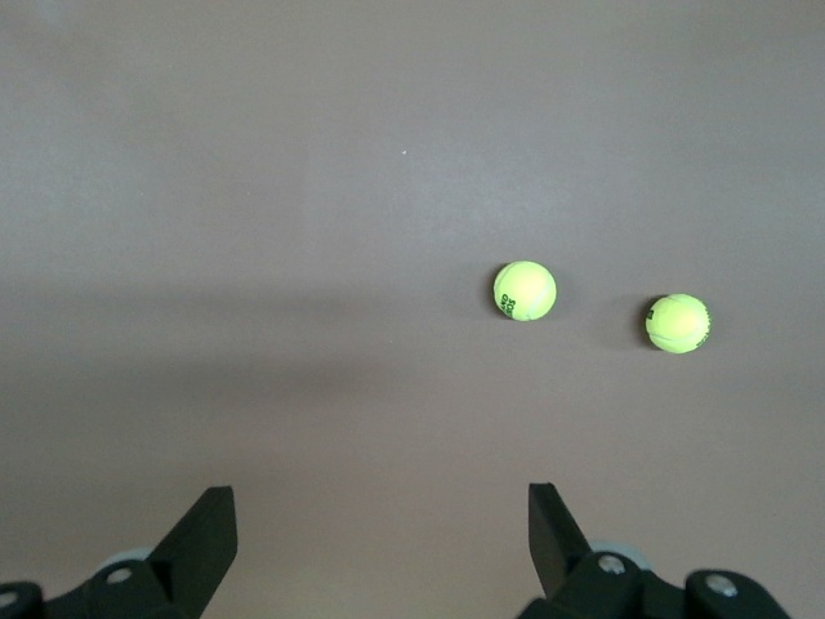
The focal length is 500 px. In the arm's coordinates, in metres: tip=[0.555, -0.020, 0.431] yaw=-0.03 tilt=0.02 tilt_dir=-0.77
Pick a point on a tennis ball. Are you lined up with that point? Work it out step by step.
Tennis ball: at (525, 284)
Spot straight below the gripper: (397, 314)
Gap right in the picture ≈ 0.142 m
Gap up in the picture ≈ 0.037 m
Picture right, in the arm's axes = (cos(yaw), sin(yaw)) = (cos(-0.03), sin(-0.03)) = (1.000, -0.030)
Picture up, in the arm's axes = (-sin(yaw), cos(yaw)) = (0.030, 1.000)
Move = gap right × picture right + gap up × picture up = 0.142 × (1.000, -0.030) + 0.037 × (0.030, 1.000) = (0.143, 0.033) m
Target = tip + move = (0.555, -0.020) + (0.143, 0.033) = (0.698, 0.013) m
Length of the move = √(0.143² + 0.033²) = 0.147 m
Lined up (within 0.02 m)? 0.147 ≥ 0.02, so no
